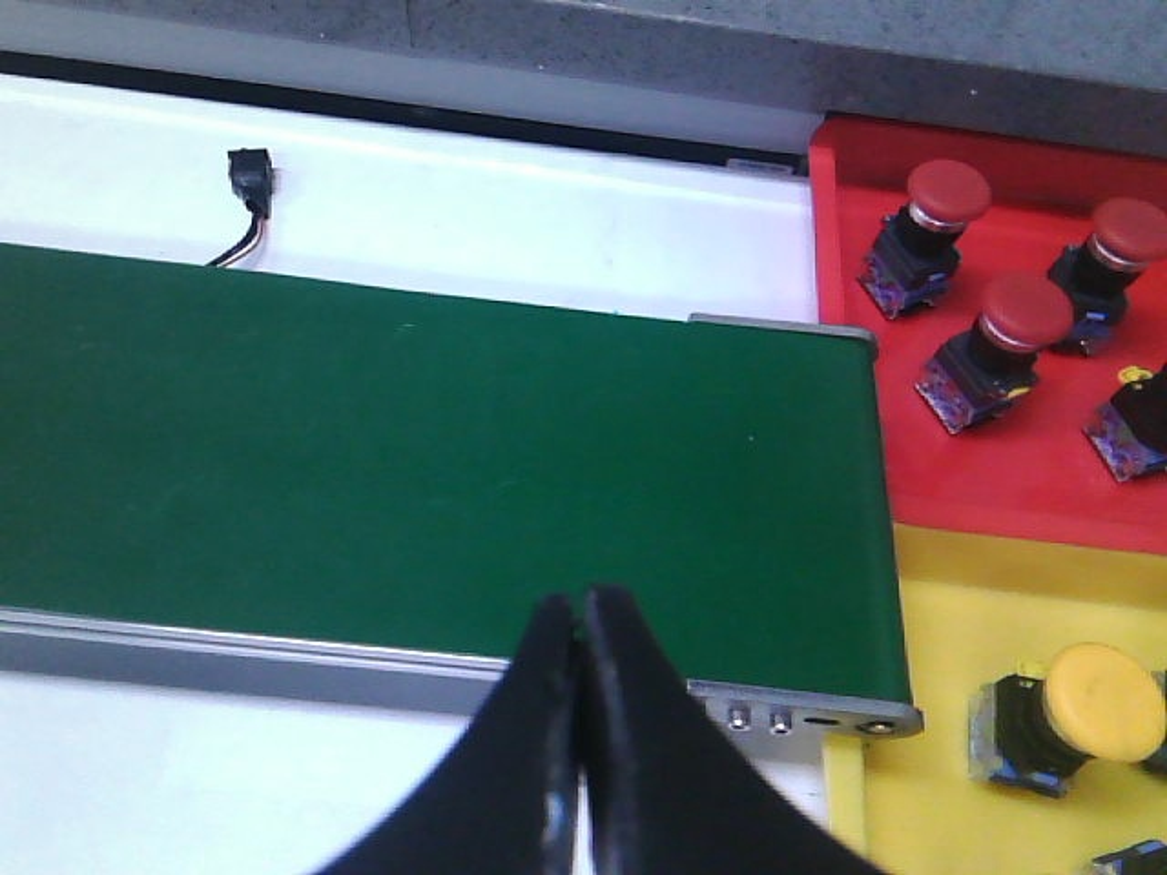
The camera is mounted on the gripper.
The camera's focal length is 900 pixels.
### Where would the red button cap at x=950, y=190 land, top or bottom, once the image is given a quarter-turn clockwise?
bottom

### From which side should air be blown at the red plastic tray at x=1023, y=474 to move it toward the photo's middle, right or left?
right

